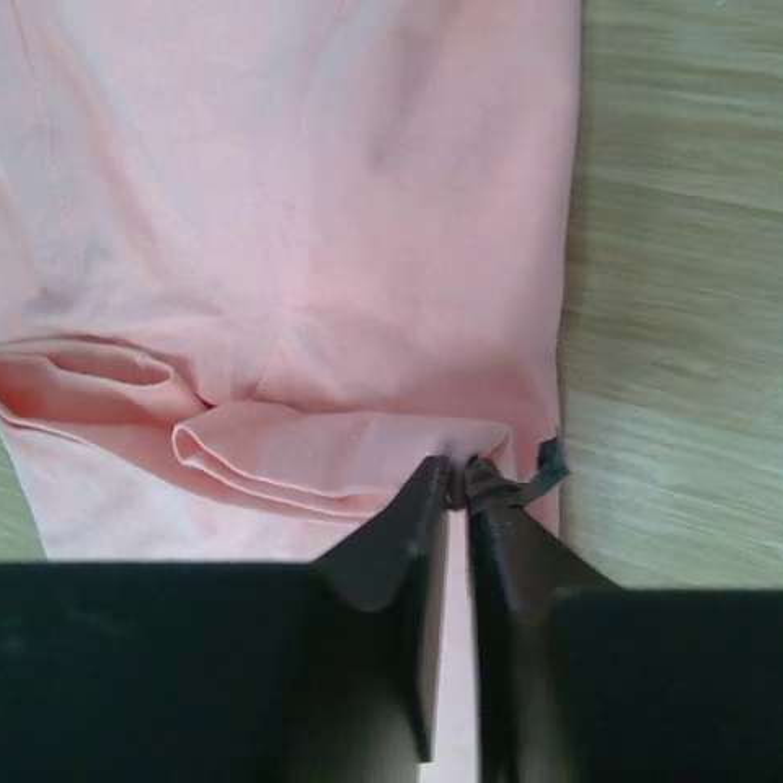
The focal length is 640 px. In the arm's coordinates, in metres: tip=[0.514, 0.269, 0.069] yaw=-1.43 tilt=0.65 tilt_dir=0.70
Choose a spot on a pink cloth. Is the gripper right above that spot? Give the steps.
Pink cloth: pixel (253, 232)
Going straight down, the gripper lands at: (501, 421)
Offset right in the image: about -0.078 m
Offset up in the image: about 0.047 m
Image right, in the arm's axes = (cos(yaw), sin(yaw)) = (cos(-1.43), sin(-1.43)) = (0.140, -0.990)
Image up, in the arm's axes = (-sin(yaw), cos(yaw)) = (0.990, 0.140)
Move = offset right * image right + offset up * image up = -0.078 * (0.140, -0.990) + 0.047 * (0.990, 0.140) = (0.036, 0.084) m
Target = tip + move = (0.514, 0.269) + (0.036, 0.084) = (0.550, 0.353) m
Distance to move = sqrt(0.036^2 + 0.084^2) = 0.091 m
Lined up (within 0.02 m)? 0.091 >= 0.02, so no
